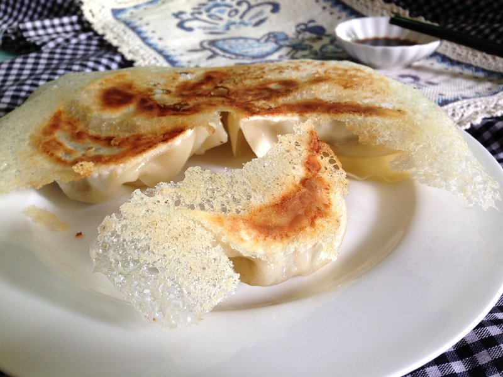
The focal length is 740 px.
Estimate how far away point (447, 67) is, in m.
0.589
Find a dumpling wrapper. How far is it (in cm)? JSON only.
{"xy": [226, 230], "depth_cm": 37.3}
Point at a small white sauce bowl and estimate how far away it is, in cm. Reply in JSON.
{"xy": [383, 52], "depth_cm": 56.7}
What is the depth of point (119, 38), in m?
0.604
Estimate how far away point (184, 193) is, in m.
0.379
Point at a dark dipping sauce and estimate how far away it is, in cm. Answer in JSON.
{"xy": [386, 42], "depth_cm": 60.6}
